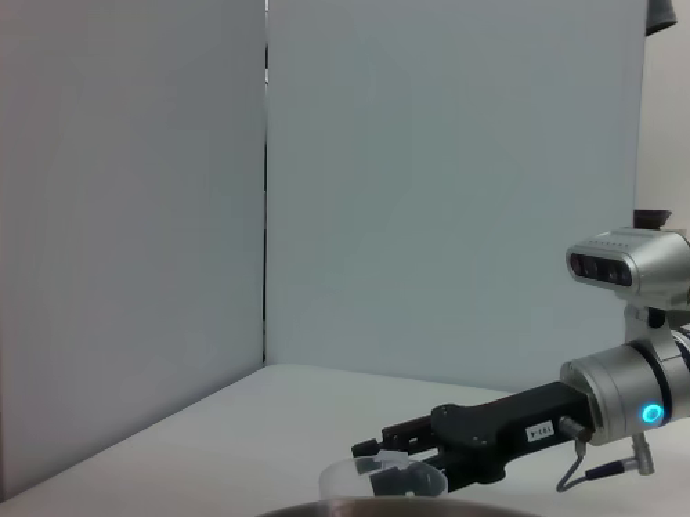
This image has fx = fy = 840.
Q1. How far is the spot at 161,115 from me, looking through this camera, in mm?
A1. 765 mm

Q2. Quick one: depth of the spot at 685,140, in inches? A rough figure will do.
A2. 104 in

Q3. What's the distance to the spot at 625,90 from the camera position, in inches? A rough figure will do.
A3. 32 in

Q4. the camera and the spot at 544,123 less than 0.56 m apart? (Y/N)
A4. N

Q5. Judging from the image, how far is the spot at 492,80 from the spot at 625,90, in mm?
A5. 129 mm

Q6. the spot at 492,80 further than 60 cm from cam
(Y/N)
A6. Y

